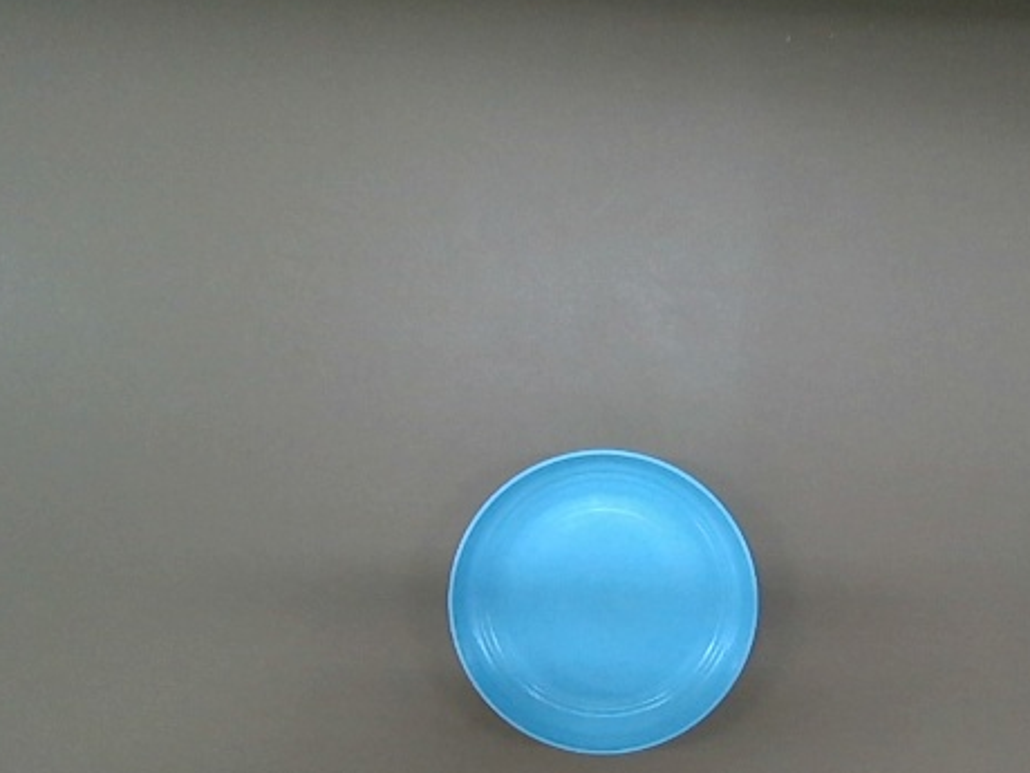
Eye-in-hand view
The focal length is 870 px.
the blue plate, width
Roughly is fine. approximately 196 mm
